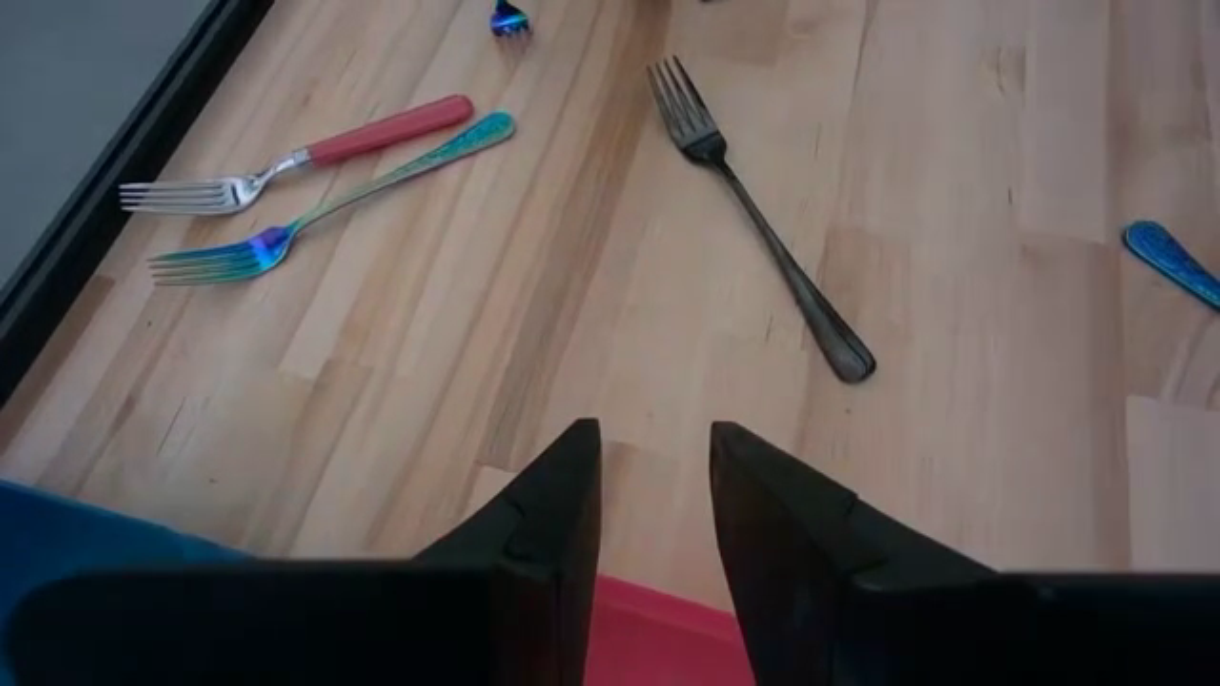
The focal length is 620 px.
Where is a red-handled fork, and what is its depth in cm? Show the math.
Position in the image: (222, 197)
Opposite edges: (131, 211), (464, 121)
Span in pixels = sqrt((464 - 131)^2 + (211 - 121)^2) = 345 px
Actual span: about 19.0 cm
Distance from the camera = focal length * actual span / span in pixels = 620 * 19.0 / 345 = 34.1 cm
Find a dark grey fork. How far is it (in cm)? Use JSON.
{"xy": [696, 136], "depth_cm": 34.1}
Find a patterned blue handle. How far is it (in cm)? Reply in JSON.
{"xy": [1150, 241], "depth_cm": 30.1}
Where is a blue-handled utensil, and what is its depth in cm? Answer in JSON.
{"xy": [239, 260], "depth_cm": 33.0}
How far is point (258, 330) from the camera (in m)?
0.318
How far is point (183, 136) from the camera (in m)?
0.374
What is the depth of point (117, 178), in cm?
34.5
